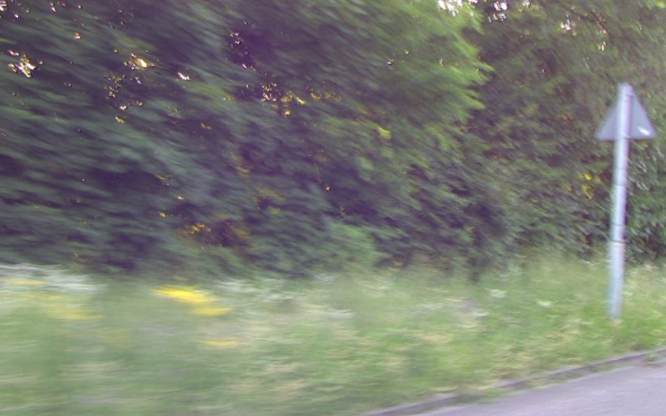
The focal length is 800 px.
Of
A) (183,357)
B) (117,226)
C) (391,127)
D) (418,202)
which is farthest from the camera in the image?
(418,202)

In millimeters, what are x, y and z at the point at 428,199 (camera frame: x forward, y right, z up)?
(15914, 1810, 143)

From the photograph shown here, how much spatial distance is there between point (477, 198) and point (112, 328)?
1169 cm

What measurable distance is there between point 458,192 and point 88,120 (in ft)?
26.3

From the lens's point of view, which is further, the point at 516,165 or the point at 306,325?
the point at 516,165

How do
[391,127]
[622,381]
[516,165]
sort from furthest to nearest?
[516,165] → [391,127] → [622,381]

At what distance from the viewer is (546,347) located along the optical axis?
8948 mm

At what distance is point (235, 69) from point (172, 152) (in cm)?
215

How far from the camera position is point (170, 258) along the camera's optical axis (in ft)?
41.6

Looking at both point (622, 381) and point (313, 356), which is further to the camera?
point (622, 381)

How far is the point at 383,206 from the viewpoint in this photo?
48.3ft

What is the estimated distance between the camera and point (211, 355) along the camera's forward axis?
21.4 ft

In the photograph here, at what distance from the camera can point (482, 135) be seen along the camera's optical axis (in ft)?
55.9

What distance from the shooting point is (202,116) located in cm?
1218

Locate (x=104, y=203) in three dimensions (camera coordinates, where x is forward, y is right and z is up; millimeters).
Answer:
(10924, -3227, 65)

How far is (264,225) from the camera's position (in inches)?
543

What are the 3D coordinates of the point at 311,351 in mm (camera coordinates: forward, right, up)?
(6479, -185, -1123)

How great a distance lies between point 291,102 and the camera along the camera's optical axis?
13.3 meters

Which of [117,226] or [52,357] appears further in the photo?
[117,226]

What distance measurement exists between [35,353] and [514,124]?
1479cm

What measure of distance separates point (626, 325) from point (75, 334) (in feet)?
25.3

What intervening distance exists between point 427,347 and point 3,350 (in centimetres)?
415

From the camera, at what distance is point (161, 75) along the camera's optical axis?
12.0 meters
